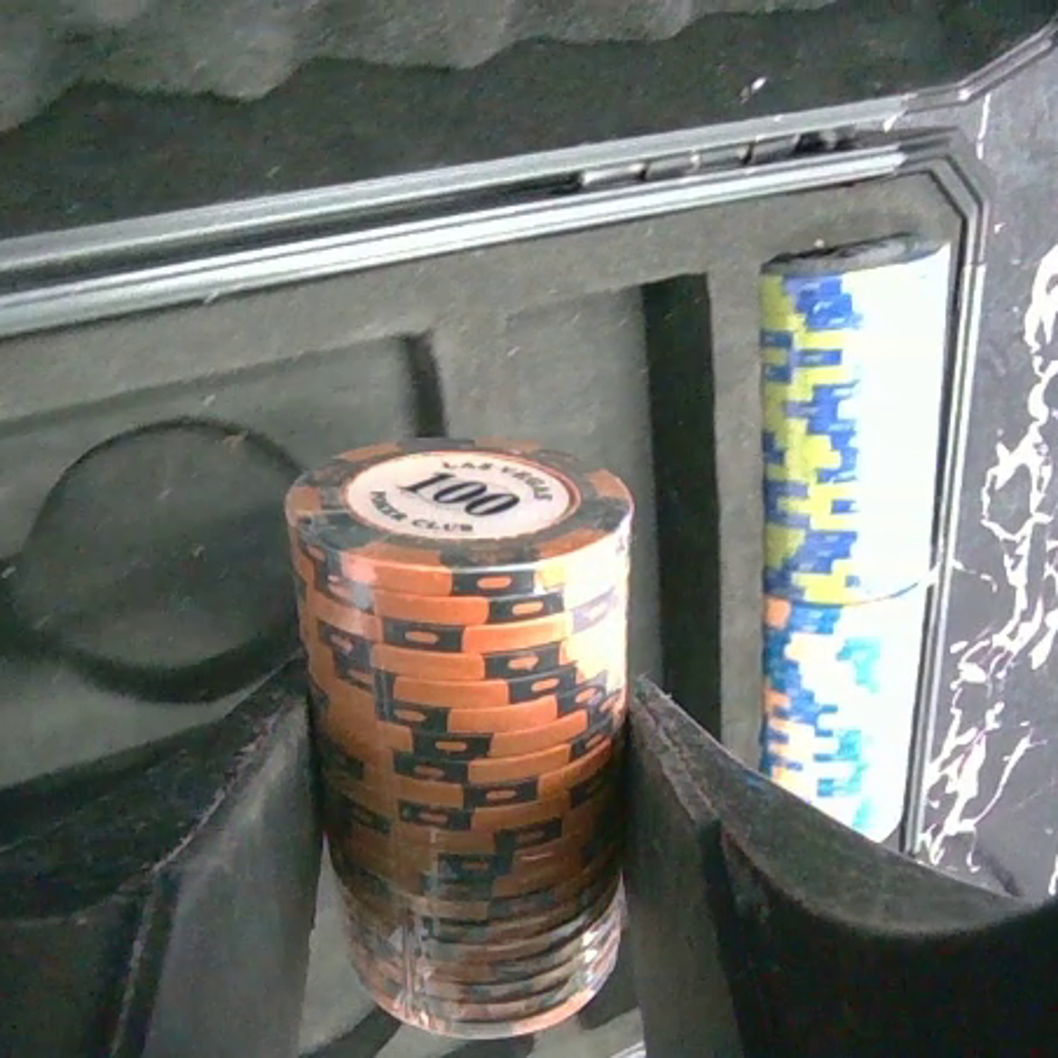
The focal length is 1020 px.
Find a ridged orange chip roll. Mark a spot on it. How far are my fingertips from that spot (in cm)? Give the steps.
Where the fingertips would meet: at (471, 691), depth ≈ 14.9 cm
Ridged orange chip roll: at (462, 726), depth ≈ 11.4 cm
Forward = object depth - fingertip depth = 11.4 - 14.9 = -3.5 cm
Right of the fingertips ≈ 0.0 cm
Down from the fingertips ≈ 0.0 cm
Straight-line distance = sqrt(forward^2 + right^2 + down^2) = sqrt((-3.5)^2 + 0.0^2 + 0.0^2) = 3.5 cm
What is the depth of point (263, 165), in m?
0.139
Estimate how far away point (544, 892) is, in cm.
12.4
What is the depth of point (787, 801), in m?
0.095
